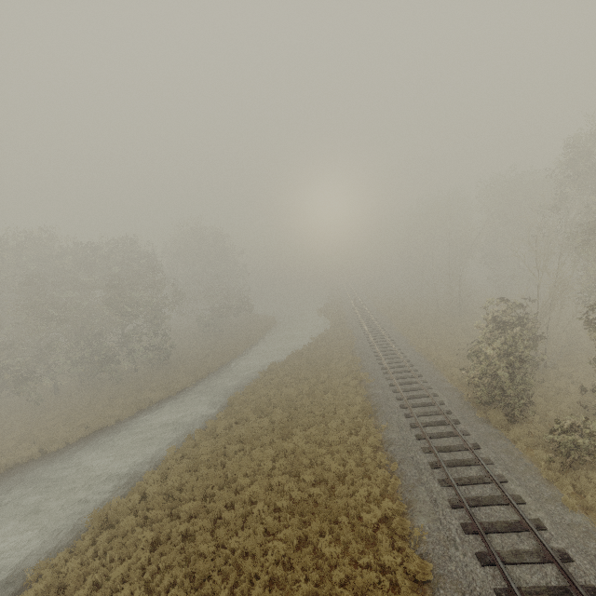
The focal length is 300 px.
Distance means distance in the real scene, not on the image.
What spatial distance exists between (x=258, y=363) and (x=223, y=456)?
15143mm

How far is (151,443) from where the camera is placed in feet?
63.4

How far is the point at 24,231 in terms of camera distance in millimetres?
26984

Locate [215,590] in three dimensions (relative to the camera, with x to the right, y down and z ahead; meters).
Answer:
(-2.63, 9.33, 9.49)

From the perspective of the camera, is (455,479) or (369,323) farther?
(369,323)

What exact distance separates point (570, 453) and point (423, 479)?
19.8ft

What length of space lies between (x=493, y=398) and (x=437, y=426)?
378 centimetres

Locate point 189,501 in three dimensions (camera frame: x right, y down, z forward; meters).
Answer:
(-4.98, 9.34, 13.67)

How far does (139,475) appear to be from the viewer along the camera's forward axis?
53.3 ft

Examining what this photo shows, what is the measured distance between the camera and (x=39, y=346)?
29312 mm

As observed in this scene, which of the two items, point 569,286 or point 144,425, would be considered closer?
point 569,286

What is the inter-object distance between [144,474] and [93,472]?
178 inches

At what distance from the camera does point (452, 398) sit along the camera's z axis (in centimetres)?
1809

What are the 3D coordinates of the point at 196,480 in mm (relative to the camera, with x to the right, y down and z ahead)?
(-5118, 9221, 15094)

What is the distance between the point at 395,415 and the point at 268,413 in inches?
327

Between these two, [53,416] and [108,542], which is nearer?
[108,542]

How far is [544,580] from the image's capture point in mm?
8102

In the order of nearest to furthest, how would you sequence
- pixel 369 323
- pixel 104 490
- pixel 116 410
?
pixel 104 490 < pixel 116 410 < pixel 369 323

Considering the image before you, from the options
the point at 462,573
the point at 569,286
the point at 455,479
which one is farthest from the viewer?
the point at 569,286

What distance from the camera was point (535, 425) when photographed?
1477cm
